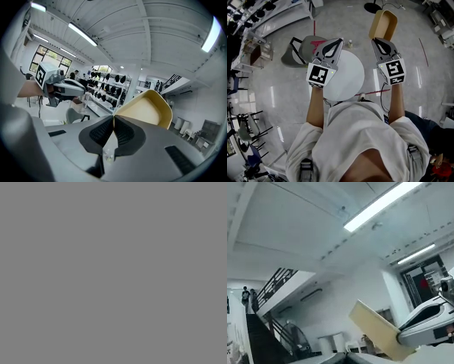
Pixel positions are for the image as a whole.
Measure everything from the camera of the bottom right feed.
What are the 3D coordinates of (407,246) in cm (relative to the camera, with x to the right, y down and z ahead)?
(219.9, -91.4, 398.7)

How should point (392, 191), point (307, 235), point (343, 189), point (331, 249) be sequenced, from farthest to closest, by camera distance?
1. point (331, 249)
2. point (307, 235)
3. point (343, 189)
4. point (392, 191)

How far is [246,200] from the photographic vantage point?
50.33 inches

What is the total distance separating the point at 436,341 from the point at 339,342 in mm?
4190

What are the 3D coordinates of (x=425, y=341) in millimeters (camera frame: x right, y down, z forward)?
(132, 103, 161)

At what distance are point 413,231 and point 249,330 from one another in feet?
21.753

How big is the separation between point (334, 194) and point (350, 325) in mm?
3560

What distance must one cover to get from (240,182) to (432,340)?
6.664 feet

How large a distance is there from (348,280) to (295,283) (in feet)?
5.501

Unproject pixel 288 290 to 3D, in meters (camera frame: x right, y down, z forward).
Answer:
(-1.721, 0.554, 4.137)

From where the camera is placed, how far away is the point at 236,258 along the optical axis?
78.02 inches

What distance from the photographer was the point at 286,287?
13.933ft

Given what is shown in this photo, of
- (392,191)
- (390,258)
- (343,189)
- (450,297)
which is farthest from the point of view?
(390,258)

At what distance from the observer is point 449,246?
4.318m

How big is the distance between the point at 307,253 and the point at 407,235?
269.0cm

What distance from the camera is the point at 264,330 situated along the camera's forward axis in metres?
4.686

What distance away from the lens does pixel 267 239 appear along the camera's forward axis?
2160 mm

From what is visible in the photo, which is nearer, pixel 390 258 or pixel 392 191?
pixel 392 191

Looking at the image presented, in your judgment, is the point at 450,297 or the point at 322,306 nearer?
the point at 450,297

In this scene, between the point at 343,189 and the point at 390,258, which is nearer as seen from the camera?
the point at 343,189

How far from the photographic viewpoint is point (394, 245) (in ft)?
12.082

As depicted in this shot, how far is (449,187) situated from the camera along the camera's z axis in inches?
76.05

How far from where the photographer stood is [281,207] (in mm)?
1711
